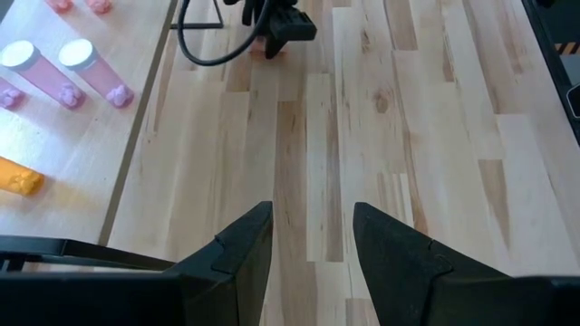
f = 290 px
### What's the along-axis gap between the gripper tips and the pink medicine bottle at pixel (105, 76), in cm? Round it.
I'd say 22 cm.

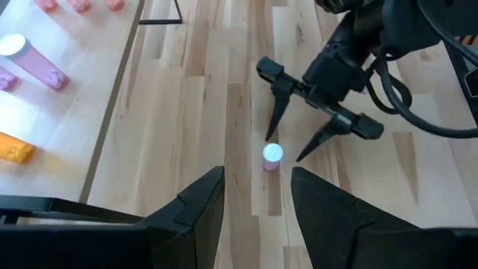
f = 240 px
### What's the along-axis gap between the gripper tips and the white cap at pixel (272, 152), in cm? Round it.
I'd say 20 cm.

